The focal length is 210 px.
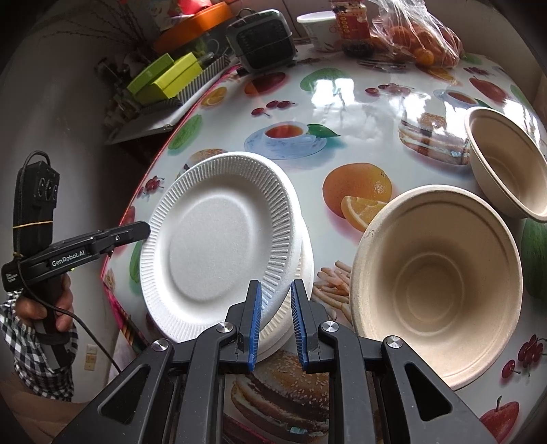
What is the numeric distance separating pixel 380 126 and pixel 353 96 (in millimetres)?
77

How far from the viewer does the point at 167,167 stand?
323 mm

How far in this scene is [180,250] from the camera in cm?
17.9

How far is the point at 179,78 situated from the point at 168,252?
53.8 centimetres

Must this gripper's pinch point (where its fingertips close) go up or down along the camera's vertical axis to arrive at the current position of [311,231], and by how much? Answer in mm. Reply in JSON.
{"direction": "up", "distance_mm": 37}

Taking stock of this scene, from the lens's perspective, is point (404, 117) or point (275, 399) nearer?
point (275, 399)

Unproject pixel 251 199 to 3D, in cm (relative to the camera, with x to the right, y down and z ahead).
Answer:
(-1.7, -2.6, 16.4)

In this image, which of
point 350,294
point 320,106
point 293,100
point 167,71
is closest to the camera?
point 350,294

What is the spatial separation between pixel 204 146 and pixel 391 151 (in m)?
0.266

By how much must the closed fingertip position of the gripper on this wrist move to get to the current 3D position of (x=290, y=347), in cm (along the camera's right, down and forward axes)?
(1.3, 5.6, 2.0)

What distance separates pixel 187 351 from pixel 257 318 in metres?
0.036

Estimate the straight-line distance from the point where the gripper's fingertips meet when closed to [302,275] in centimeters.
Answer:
2.8

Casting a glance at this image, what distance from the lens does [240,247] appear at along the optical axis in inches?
6.12

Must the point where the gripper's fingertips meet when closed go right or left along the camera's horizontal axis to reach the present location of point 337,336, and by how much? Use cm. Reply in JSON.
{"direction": "right", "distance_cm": 2.3}

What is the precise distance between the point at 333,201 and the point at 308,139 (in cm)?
9.1

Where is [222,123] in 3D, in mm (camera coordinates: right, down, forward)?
(-84, -181, 311)

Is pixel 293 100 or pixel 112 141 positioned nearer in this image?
pixel 293 100

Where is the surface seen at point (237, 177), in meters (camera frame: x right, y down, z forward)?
(-0.030, -0.046, 0.172)

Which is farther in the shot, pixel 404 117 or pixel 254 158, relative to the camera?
pixel 404 117

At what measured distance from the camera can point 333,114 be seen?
0.750ft

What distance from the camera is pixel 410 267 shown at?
137 mm

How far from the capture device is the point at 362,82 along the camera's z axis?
0.781ft

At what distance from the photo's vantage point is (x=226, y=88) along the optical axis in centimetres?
37.2

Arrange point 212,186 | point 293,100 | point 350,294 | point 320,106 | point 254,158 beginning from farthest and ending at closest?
point 293,100 > point 320,106 > point 212,186 > point 254,158 > point 350,294

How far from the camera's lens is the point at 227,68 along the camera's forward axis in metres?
0.495

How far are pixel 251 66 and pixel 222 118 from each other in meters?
0.147

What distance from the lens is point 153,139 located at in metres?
0.831
